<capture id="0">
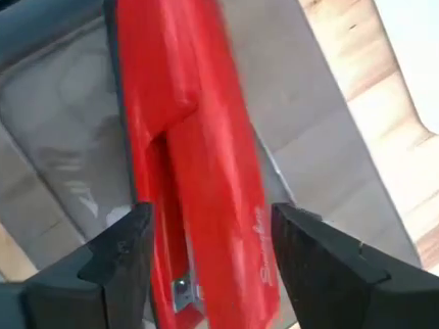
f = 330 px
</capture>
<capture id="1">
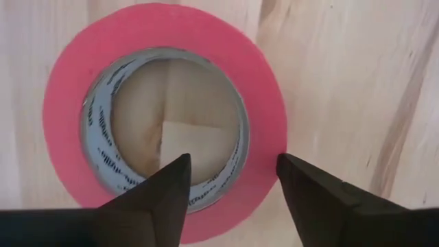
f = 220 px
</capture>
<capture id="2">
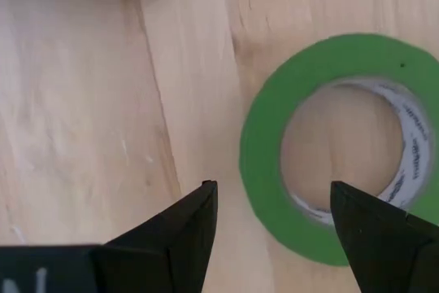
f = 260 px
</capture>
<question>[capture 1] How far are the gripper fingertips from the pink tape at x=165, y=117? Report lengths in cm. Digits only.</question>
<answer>5.0</answer>
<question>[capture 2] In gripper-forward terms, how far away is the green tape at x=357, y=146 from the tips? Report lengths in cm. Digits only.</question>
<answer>5.6</answer>
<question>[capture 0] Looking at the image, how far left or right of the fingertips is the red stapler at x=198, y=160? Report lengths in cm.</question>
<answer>left by 0.5</answer>
